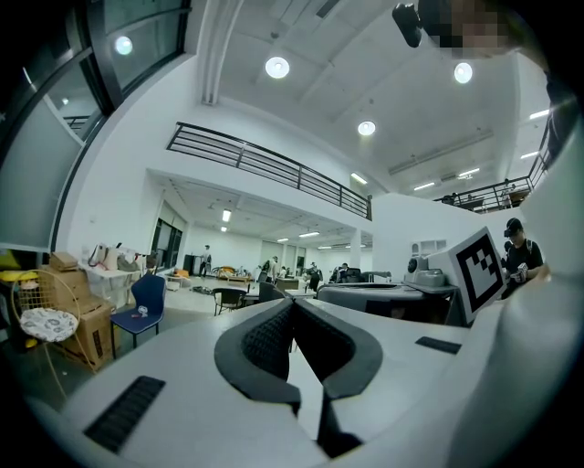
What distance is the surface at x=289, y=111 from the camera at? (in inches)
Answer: about 140.2in
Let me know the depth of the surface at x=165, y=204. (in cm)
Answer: about 334.5cm
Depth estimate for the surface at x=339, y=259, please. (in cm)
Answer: about 614.8cm
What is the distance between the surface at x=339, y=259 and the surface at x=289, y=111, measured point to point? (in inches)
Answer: about 243.1in
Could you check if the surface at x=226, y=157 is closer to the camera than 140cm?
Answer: nope
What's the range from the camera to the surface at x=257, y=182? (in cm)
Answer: about 282.1cm
